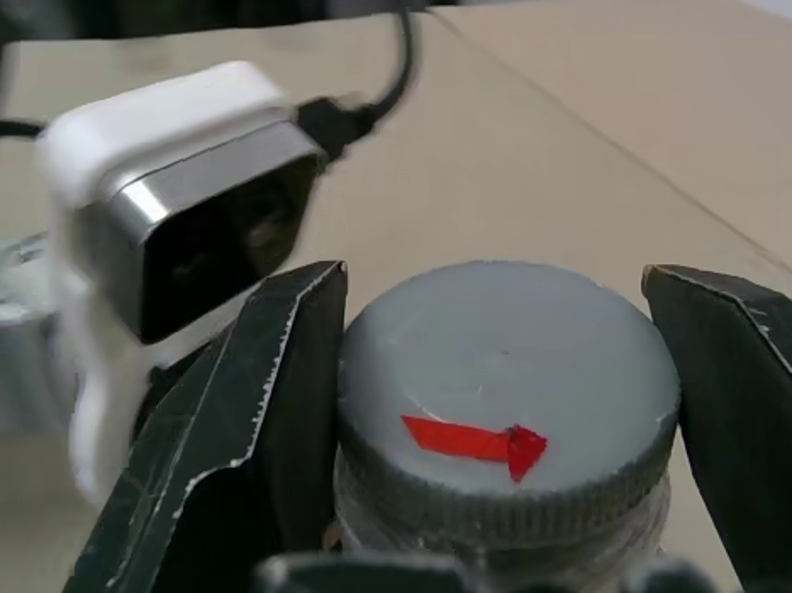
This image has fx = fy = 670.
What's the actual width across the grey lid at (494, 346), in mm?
41mm wide.

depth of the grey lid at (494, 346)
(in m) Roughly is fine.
It's 0.09m away.

